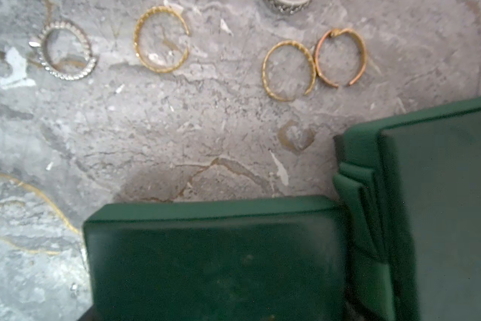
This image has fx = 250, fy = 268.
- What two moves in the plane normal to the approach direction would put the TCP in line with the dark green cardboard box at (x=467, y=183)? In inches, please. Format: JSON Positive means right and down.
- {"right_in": 2.5, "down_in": -2.1}
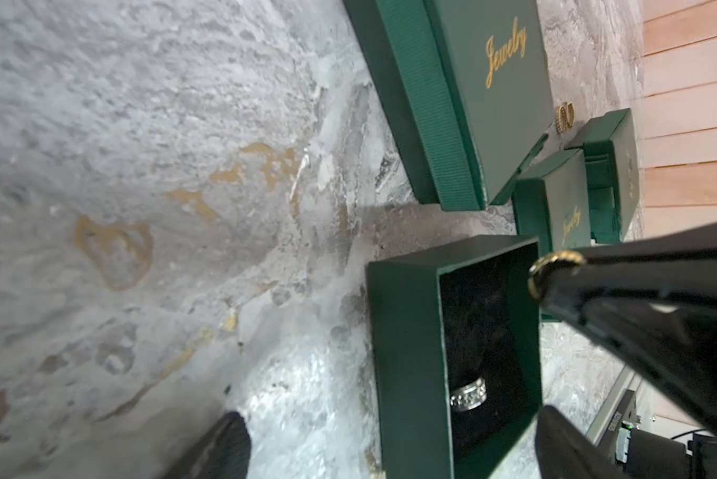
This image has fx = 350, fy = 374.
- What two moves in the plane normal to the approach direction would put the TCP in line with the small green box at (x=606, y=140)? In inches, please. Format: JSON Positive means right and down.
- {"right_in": 6.4, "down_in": -0.8}
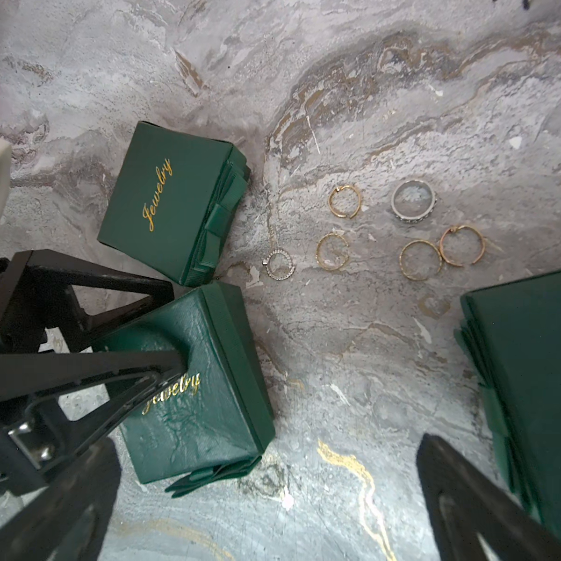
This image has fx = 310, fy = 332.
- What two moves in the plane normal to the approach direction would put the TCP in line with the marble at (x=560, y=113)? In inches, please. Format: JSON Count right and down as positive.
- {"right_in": 5.4, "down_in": -3.4}
